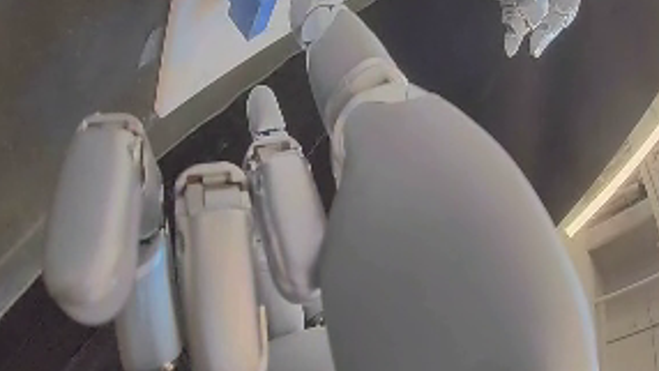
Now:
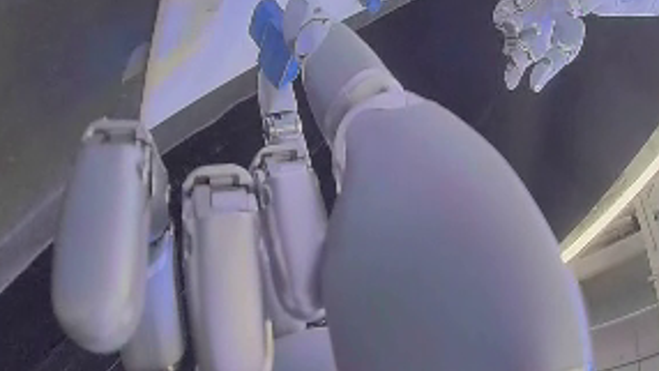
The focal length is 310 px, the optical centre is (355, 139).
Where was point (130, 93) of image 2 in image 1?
[145, 78]
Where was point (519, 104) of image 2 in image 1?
[520, 72]
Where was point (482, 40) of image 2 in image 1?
[480, 13]
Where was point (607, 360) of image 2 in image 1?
[620, 328]
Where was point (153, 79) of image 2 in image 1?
[167, 64]
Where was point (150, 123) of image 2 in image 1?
[165, 109]
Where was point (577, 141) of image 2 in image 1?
[579, 108]
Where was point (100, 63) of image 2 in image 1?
[118, 49]
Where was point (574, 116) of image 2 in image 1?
[576, 83]
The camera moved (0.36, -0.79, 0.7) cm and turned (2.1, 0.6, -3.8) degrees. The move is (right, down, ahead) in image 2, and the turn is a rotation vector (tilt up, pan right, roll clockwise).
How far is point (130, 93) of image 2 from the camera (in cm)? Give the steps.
Same point in image 1: (145, 78)
Lens distortion: too large to triangulate
Depth by eye ~ 12.4 cm
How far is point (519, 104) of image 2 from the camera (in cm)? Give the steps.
Same point in image 1: (520, 72)
Lens distortion: too large to triangulate
Depth by eye ~ 106.3 cm
